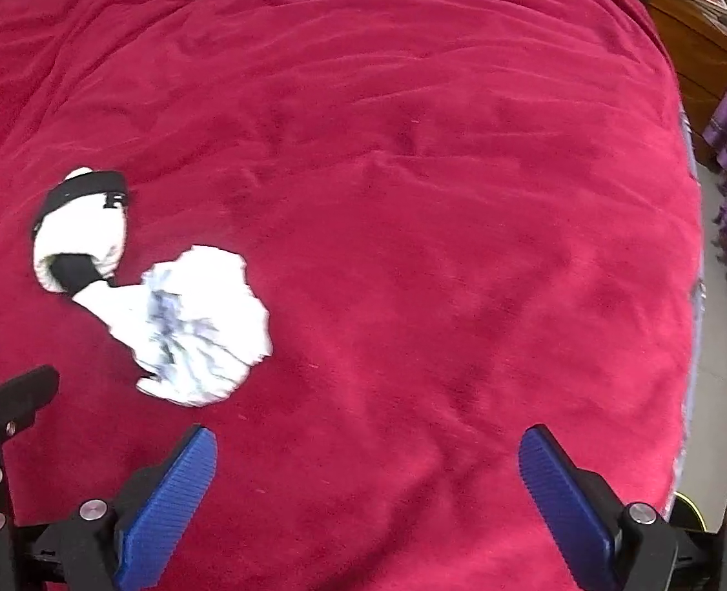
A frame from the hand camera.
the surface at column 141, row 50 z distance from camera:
13.6 in
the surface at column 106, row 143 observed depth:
10.6 in
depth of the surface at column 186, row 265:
5.4 in
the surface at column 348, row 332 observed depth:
7.2 in
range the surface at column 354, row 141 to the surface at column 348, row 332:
5.2 in
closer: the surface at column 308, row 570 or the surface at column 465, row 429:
the surface at column 308, row 570
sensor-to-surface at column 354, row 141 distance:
9.6 in
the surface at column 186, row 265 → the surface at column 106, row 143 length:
9.3 in
